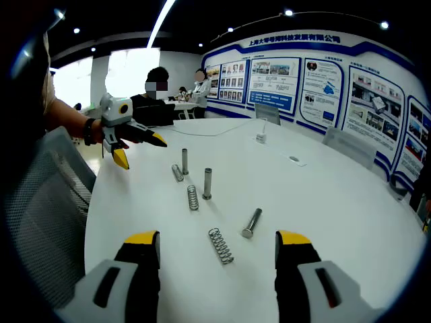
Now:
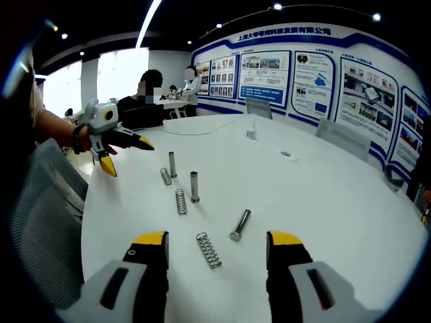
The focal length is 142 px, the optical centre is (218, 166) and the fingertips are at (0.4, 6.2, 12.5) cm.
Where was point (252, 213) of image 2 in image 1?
[262, 211]
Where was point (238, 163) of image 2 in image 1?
[248, 165]
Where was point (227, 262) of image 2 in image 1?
[238, 258]
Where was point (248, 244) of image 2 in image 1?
[259, 242]
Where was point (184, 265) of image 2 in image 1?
[195, 260]
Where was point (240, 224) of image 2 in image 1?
[252, 222]
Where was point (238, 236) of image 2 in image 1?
[250, 233]
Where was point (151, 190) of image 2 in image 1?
[162, 185]
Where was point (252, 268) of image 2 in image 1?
[262, 266]
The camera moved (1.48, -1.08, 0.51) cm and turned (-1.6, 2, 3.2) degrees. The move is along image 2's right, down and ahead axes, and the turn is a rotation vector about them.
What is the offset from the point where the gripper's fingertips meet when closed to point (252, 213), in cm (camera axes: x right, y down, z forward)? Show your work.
In image 1: (262, 211)
Lens distortion: small
With the camera's turn undone = (262, 211) rotated by (1.6, -2, -3.2) degrees = (259, 204)
Shift in y = 204 - 213 = -9 px, too small to triangulate
Depth by eye ≈ 22.9 cm
Right of the camera ≈ 5.8 cm
Down from the camera ≈ 8.0 cm
From the fingertips = (right, down, depth) - fingertips = (5.8, 8.0, 22.9) - (0.4, 6.2, 12.5) = (5.4, 1.8, 10.4) cm
Would closing now pinch that exact spot? no
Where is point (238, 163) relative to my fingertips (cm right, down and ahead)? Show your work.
In image 1: (248, 165)
Lens distortion: small
With the camera's turn undone = (248, 165) rotated by (1.6, -2, -3.2) degrees = (243, 160)
Shift in x = 243 - 238 = 5 px, too small to triangulate
Depth by eye ≈ 37.8 cm
Right of the camera ≈ 5.5 cm
Down from the camera ≈ -0.7 cm
From the fingertips = (right, down, depth) - fingertips = (5.5, -0.7, 37.8) - (0.4, 6.2, 12.5) = (5.1, -6.9, 25.3) cm
Would closing now pinch that exact spot? no
